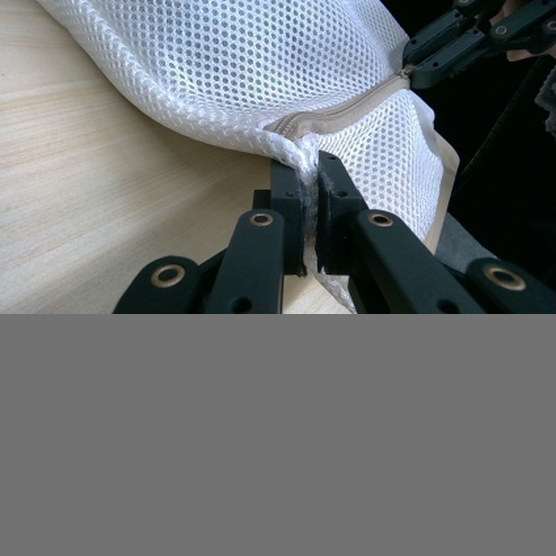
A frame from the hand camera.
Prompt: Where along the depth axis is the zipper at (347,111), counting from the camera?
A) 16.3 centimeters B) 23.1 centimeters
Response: A) 16.3 centimeters

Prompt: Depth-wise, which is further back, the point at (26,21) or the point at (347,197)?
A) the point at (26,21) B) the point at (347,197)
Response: A) the point at (26,21)

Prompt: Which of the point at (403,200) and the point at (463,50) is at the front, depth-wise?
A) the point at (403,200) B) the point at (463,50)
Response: A) the point at (403,200)

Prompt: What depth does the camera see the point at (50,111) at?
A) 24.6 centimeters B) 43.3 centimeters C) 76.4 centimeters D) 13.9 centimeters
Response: D) 13.9 centimeters

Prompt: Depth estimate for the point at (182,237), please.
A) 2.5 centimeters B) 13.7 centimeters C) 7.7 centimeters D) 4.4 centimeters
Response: B) 13.7 centimeters

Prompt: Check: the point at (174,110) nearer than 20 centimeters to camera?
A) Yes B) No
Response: A) Yes

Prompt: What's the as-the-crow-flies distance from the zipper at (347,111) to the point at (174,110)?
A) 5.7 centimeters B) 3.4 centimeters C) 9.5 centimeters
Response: C) 9.5 centimeters

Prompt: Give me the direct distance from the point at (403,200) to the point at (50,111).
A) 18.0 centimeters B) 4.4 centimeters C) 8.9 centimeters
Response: A) 18.0 centimeters

